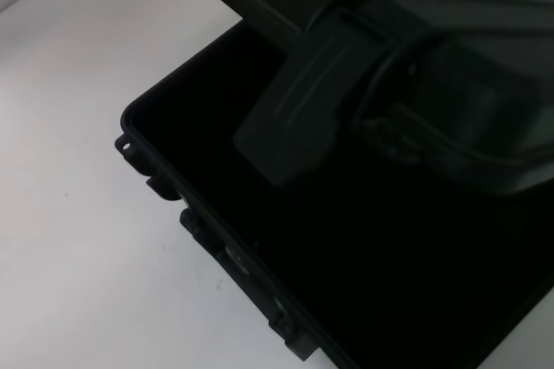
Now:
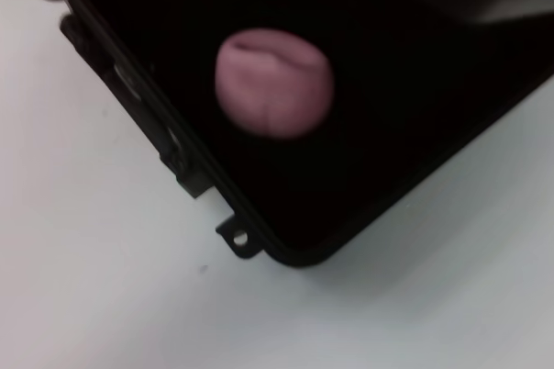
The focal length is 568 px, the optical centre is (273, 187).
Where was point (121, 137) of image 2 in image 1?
[233, 307]
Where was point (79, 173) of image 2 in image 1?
[199, 344]
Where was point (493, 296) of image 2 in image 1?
out of view
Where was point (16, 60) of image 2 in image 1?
[144, 250]
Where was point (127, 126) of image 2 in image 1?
[238, 297]
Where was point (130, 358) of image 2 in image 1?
out of view
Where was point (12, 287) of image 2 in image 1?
out of view
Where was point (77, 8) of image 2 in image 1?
[194, 206]
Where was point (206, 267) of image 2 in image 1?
out of view
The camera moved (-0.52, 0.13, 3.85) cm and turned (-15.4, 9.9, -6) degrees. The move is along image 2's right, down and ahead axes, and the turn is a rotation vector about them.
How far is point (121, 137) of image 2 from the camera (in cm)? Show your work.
In image 1: (233, 307)
Lens distortion: small
With the camera's turn undone = (233, 307) rotated by (15.4, -9.9, 6) degrees = (129, 144)
Disparity in x = 129 − 121 = 8 px, too small to triangulate
Estimated depth ≈ 35.1 cm
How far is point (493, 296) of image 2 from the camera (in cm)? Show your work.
In image 1: out of view, so can't triangulate
Estimated depth ≈ 32.4 cm
